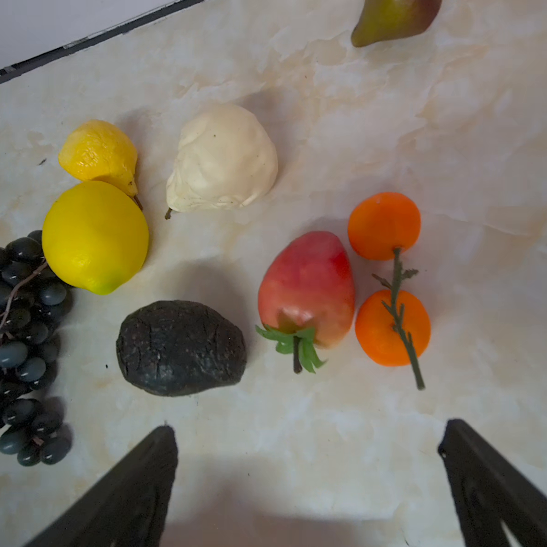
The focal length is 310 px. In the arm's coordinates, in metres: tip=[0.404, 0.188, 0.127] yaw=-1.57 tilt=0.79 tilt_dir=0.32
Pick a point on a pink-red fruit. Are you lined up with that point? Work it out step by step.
Pink-red fruit: pixel (307, 296)
Spot straight below the gripper: (359, 394)
Error right in the image ≈ -0.018 m
Error up in the image ≈ 0.052 m
Image right, in the arm's axes = (cos(yaw), sin(yaw)) = (cos(-1.57), sin(-1.57)) = (0.001, -1.000)
Image up, in the arm's axes = (-sin(yaw), cos(yaw)) = (1.000, 0.001)
Move = error right · image right + error up · image up = -0.018 · (0.001, -1.000) + 0.052 · (1.000, 0.001) = (0.052, 0.018) m
Goal = tip + move = (0.404, 0.188) + (0.052, 0.018) = (0.456, 0.206) m
Distance to move = √(0.052² + 0.018²) = 0.055 m
Lined up (within 0.02 m)? 0.055 ≥ 0.02, so no
